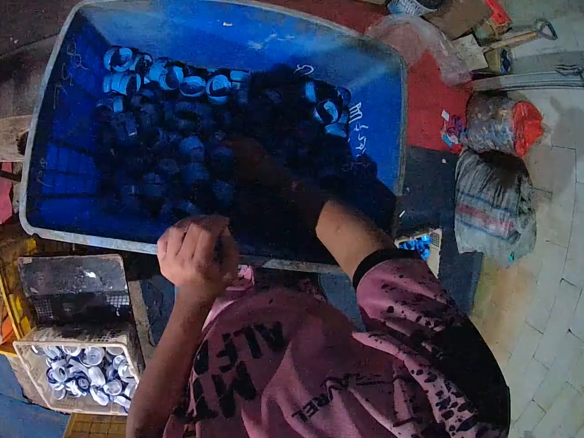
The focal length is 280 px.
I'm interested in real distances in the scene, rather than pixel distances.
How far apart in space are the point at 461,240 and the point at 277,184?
1.572m

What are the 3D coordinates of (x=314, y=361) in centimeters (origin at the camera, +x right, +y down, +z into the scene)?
(2.6, 13.9, 24.7)

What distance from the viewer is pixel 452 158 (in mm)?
1623

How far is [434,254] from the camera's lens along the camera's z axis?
155.3 cm

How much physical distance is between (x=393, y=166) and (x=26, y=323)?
1279mm

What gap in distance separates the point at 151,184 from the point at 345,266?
0.402 metres

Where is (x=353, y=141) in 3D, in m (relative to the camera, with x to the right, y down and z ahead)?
(0.143, -0.176, 0.601)

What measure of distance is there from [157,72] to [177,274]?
0.466 meters

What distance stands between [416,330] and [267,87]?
580mm

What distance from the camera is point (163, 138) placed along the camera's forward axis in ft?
1.680

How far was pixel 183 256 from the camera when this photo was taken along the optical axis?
12.59 inches

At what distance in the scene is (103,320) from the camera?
742 millimetres

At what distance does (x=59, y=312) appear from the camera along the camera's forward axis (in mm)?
688

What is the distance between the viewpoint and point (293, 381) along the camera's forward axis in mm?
220

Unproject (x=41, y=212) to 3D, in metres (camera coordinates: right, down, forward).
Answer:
(-0.452, -0.023, 0.352)

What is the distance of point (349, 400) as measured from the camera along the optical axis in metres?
0.179

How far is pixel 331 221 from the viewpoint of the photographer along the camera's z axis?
39.6cm
